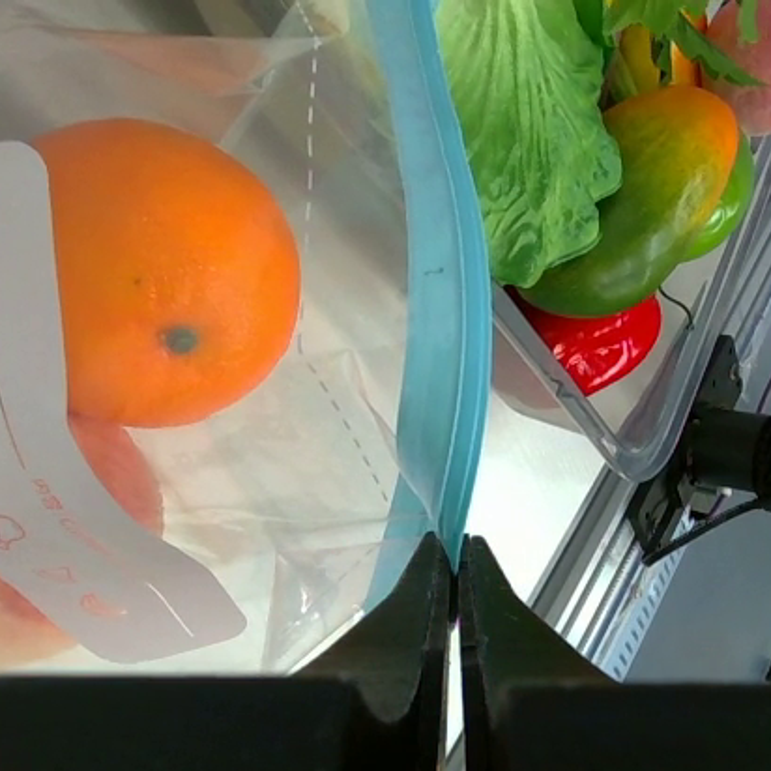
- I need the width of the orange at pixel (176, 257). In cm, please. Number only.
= 6.0
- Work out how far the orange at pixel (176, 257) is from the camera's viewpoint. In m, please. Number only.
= 0.173
